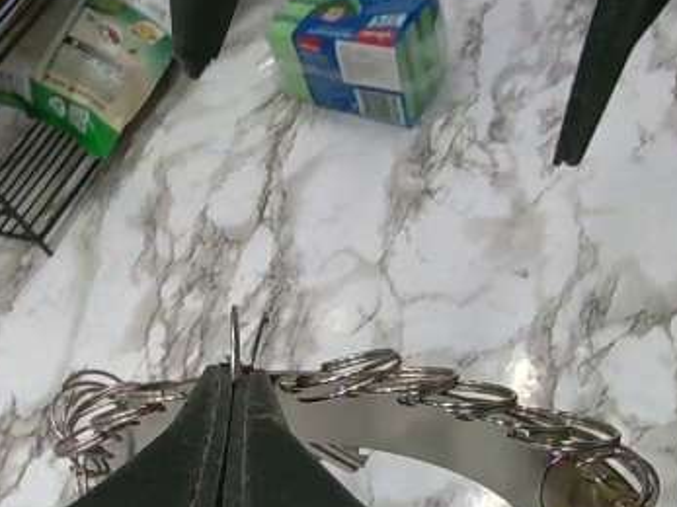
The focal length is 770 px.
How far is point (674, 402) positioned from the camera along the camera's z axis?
0.412 meters

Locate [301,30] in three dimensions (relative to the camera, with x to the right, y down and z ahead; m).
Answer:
(-0.028, -0.165, 0.574)

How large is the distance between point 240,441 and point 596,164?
46.6 cm

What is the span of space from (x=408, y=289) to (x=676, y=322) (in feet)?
0.507

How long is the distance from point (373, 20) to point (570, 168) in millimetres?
171

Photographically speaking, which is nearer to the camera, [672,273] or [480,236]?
[672,273]

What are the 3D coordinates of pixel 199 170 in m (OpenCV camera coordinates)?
(-0.113, -0.067, 0.618)

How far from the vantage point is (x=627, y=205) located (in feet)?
1.628

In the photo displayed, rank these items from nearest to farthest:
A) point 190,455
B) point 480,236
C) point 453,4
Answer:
point 190,455 < point 480,236 < point 453,4

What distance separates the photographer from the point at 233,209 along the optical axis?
0.581 m

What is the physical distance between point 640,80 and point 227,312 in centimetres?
33.1

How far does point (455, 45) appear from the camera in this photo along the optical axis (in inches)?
24.85

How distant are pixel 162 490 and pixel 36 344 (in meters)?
0.507

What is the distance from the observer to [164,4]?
2.106ft

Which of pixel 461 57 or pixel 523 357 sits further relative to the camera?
pixel 461 57

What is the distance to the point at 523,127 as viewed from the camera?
558mm

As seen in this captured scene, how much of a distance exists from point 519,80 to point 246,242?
0.776ft

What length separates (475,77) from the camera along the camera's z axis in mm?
604

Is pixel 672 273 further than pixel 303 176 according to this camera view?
No

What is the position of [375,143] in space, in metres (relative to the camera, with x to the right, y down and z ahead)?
(0.027, -0.083, 0.586)

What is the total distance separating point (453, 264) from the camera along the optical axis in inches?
19.71

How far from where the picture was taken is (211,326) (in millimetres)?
516

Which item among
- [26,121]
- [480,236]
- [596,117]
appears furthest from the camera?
[26,121]
